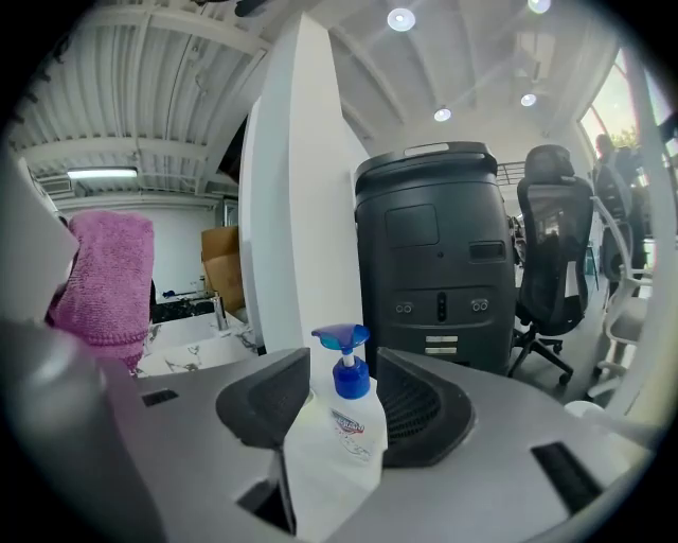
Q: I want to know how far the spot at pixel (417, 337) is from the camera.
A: 45.6 cm
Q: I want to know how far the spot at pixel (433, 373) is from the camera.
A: 6.4 cm
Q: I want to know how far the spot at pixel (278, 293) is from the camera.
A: 35.5 cm
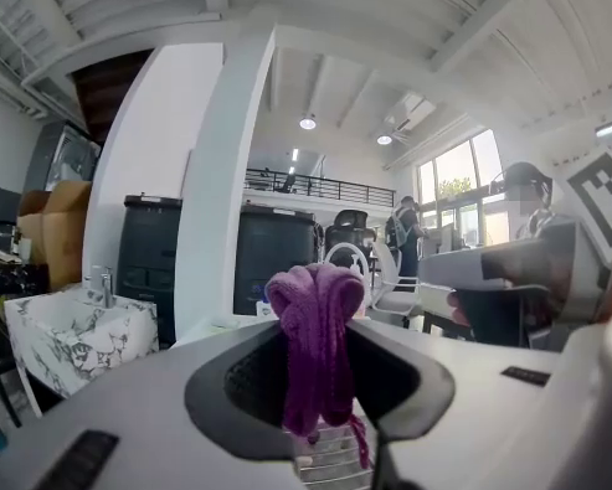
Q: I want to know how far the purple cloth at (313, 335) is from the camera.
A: 8.9 cm
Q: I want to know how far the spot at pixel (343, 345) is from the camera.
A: 9.2 cm
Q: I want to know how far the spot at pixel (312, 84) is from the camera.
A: 428.6 cm
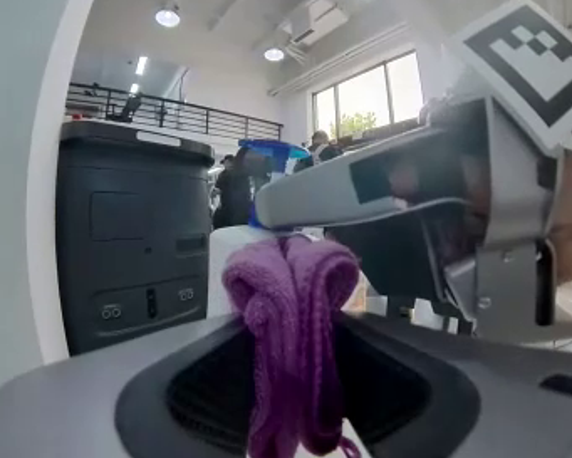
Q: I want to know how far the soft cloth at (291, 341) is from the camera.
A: 9.4 cm
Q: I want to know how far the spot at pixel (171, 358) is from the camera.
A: 7.2 cm
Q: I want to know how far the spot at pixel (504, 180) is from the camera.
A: 7.5 cm
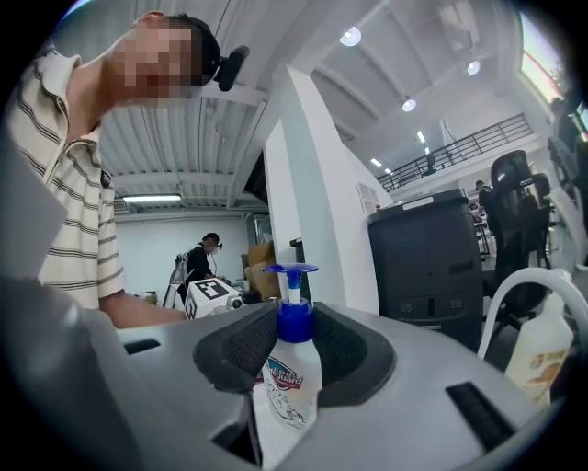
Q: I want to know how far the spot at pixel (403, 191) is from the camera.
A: 373.5 cm
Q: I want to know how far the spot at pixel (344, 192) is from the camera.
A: 57.1 cm
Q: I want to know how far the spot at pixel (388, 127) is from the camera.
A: 369.3 cm
